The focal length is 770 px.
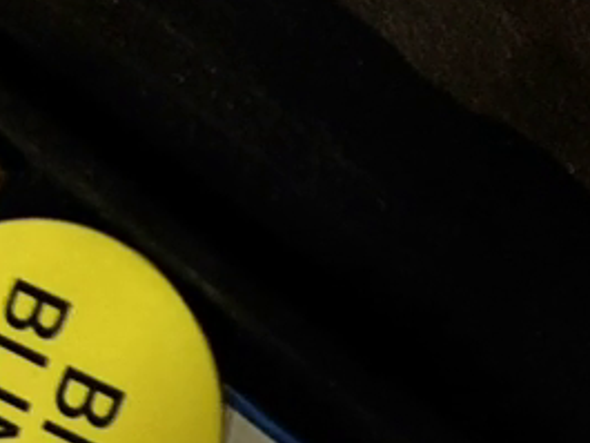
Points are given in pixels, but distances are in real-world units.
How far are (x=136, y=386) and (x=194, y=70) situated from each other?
39mm

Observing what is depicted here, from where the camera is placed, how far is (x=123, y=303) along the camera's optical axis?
0.09 m

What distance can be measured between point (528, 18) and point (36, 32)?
0.193 feet

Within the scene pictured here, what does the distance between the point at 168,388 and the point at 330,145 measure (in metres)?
0.04

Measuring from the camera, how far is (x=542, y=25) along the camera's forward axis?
77 mm

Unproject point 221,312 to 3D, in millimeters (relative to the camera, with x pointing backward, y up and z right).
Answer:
(-88, -11, -9)

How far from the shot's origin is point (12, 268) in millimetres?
93

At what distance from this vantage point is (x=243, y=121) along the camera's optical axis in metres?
0.09

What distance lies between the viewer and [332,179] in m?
0.09

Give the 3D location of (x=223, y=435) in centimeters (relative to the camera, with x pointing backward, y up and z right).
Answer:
(-9.2, -2.7, -0.9)

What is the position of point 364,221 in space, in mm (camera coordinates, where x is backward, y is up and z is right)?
(-87, 0, 8)

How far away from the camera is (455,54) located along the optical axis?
8.5 cm

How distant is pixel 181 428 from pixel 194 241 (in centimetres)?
2.3

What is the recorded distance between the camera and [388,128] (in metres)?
0.09

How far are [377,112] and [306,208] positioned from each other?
0.01m

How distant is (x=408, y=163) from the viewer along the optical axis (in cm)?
8.7

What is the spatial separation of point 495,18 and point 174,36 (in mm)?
37

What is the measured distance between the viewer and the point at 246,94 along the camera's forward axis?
0.09 meters
